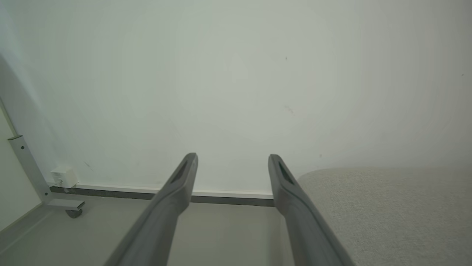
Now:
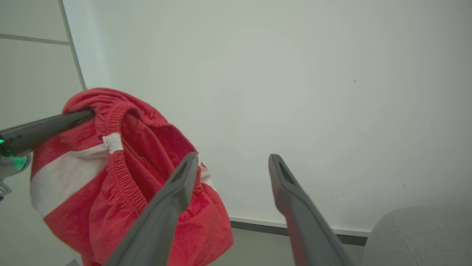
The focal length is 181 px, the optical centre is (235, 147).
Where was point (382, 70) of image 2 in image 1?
[307, 53]
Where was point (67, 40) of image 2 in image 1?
out of view
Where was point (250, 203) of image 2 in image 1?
hidden
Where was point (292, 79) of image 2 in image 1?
[228, 52]
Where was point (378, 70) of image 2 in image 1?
[303, 53]
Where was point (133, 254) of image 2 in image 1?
on the gripper
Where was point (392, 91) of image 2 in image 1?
[313, 75]
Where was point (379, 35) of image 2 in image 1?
[306, 19]
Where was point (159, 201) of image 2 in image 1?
on the gripper
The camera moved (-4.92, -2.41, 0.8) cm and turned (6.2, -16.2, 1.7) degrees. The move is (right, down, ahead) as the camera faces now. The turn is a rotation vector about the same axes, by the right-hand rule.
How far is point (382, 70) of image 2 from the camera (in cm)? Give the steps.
Match in image 1: (307, 53)
Lens distortion: too large to triangulate
Depth by eye ~ 48.5 cm
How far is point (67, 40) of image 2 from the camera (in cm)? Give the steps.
Match in image 1: out of view, so can't triangulate
Depth by eye ~ 65.9 cm
